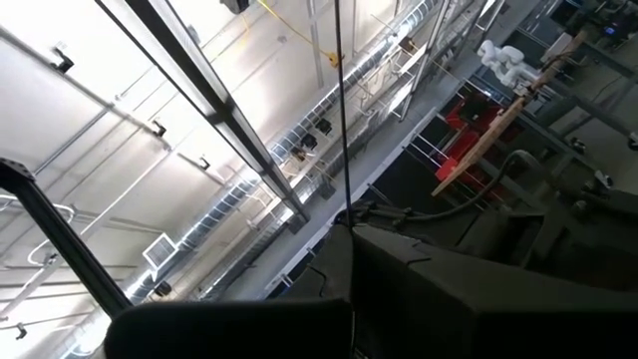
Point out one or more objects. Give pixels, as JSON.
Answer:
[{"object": "thin black stick", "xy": [342, 110]}]

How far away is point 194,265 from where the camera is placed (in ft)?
14.888

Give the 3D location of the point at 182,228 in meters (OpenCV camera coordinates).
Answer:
(-1.693, 0.582, 3.961)

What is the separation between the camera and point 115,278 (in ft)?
12.401

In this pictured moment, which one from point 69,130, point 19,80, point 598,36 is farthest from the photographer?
point 598,36

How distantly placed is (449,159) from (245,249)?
3.136 metres

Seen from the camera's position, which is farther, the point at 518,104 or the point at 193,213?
the point at 193,213

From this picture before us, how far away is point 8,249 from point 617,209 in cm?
358.9

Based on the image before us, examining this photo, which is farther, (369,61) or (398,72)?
(398,72)

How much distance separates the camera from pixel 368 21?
13.820ft

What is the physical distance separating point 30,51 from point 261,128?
7.622ft

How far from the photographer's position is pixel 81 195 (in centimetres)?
272.3

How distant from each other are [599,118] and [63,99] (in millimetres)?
4224

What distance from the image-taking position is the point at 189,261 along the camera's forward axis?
14.426 feet

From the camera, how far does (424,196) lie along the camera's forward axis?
4467 millimetres

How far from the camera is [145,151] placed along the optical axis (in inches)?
115.67

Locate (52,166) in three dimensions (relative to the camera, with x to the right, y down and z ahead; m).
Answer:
(-1.982, -0.115, 2.359)

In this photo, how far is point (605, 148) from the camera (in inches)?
120.28
